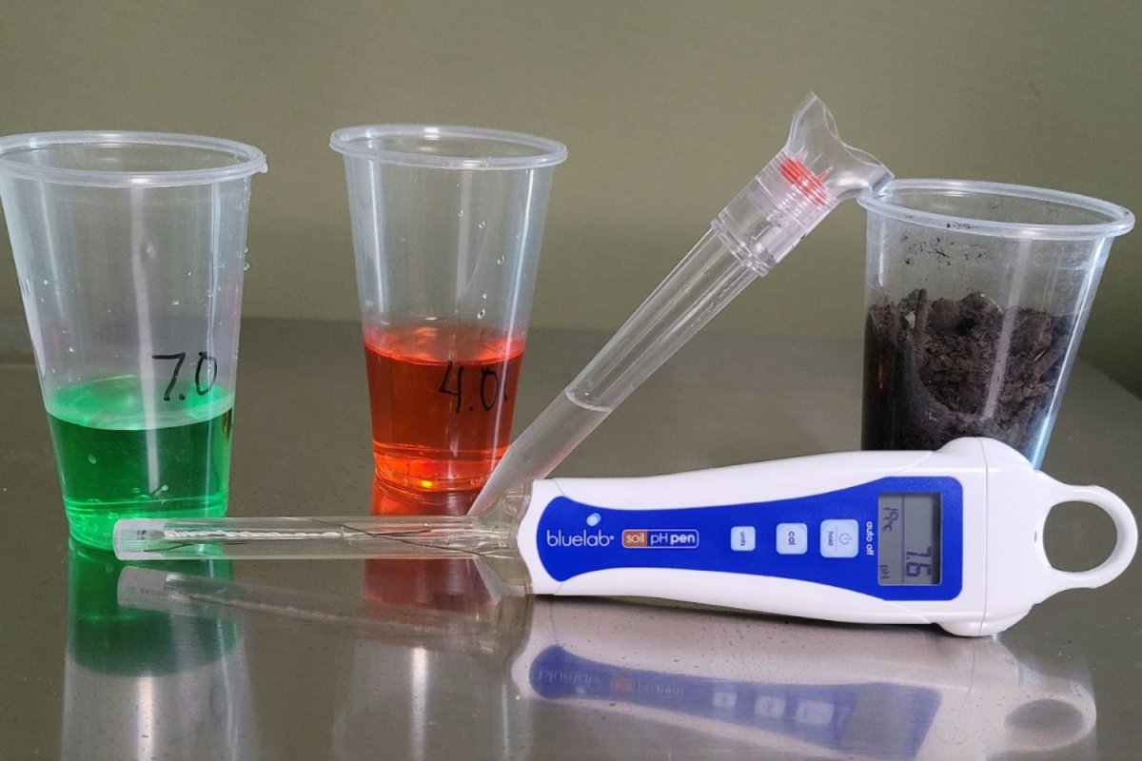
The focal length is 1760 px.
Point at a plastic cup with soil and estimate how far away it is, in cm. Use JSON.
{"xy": [976, 308], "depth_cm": 50.3}
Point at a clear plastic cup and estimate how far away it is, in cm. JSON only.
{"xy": [443, 289], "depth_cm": 51.5}
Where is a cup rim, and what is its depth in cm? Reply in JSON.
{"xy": [998, 227], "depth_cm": 49.3}
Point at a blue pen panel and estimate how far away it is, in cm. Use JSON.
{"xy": [778, 538], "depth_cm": 46.0}
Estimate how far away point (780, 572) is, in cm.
46.1
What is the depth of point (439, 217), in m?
0.50
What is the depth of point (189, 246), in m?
0.47
